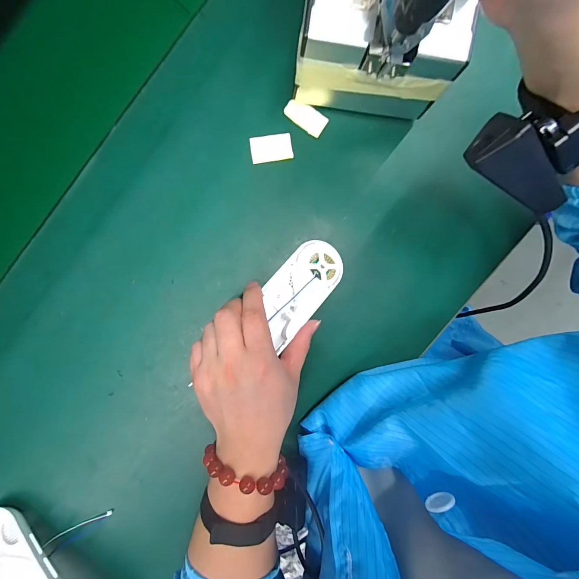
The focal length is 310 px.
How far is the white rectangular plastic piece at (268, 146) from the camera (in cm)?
31.1
